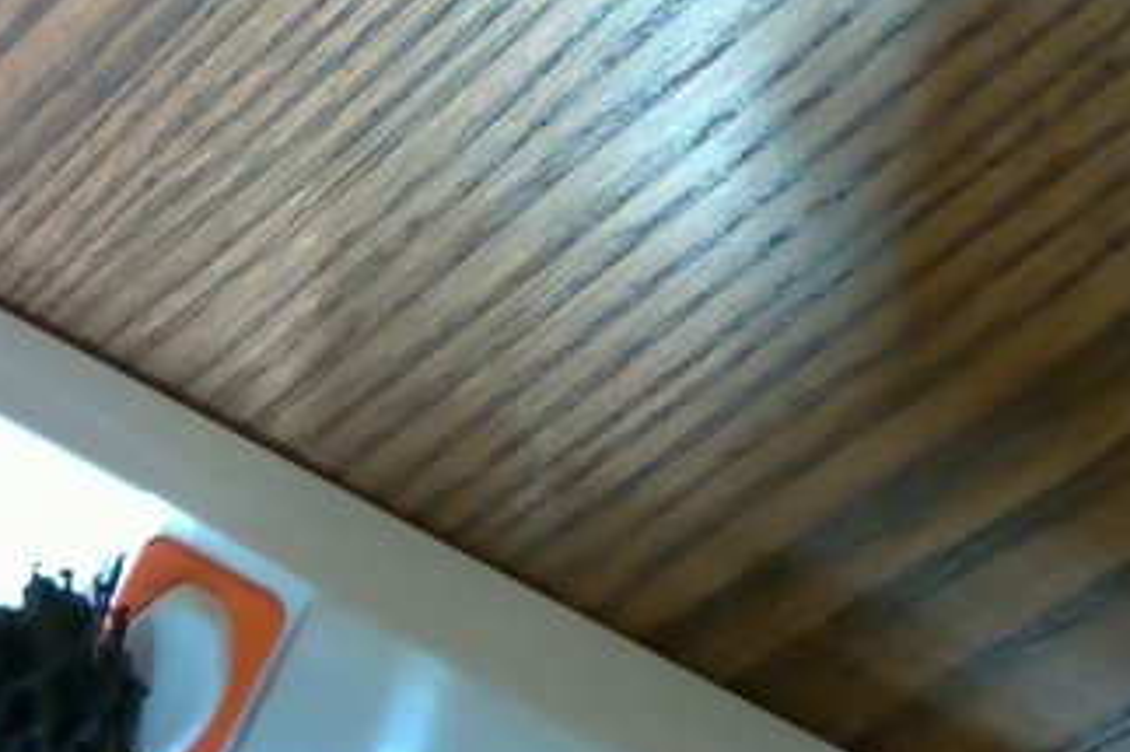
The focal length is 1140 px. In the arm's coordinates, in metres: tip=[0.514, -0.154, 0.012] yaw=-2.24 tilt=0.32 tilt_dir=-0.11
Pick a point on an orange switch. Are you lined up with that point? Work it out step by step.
Orange switch: at (194, 652)
Spot straight below the gripper: (732, 574)
Error right in the picture ≈ -0.045 m
Error up in the picture ≈ -0.003 m
Picture right, in the arm's axes = (cos(yaw), sin(yaw)) = (cos(-2.24), sin(-2.24)) = (-0.620, -0.784)
Picture up, in the arm's axes = (-sin(yaw), cos(yaw)) = (0.784, -0.620)
Move = error right × picture right + error up × picture up = -0.045 × (-0.620, -0.784) + (-0.003) × (0.784, -0.620) = (0.026, 0.037) m
Target = tip + move = (0.514, -0.154) + (0.026, 0.037) = (0.540, -0.117) m
Distance to move = √(0.026² + 0.037²) = 0.045 m
Lined up (within 0.02 m)? 0.045 ≥ 0.02, so no
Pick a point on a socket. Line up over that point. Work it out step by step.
Socket: at (404, 676)
Spot straight below the gripper: (732, 574)
Error right in the picture ≈ -0.027 m
Error up in the picture ≈ -0.003 m
Picture right, in the arm's axes = (cos(yaw), sin(yaw)) = (cos(-2.24), sin(-2.24)) = (-0.620, -0.784)
Picture up, in the arm's axes = (-sin(yaw), cos(yaw)) = (0.784, -0.620)
Move = error right × picture right + error up × picture up = -0.027 × (-0.620, -0.784) + (-0.003) × (0.784, -0.620) = (0.014, 0.023) m
Target = tip + move = (0.514, -0.154) + (0.014, 0.023) = (0.528, -0.131) m
Distance to move = √(0.014² + 0.023²) = 0.027 m
Lined up before moving (within 0.02 m)? 0.027 ≥ 0.02, so no
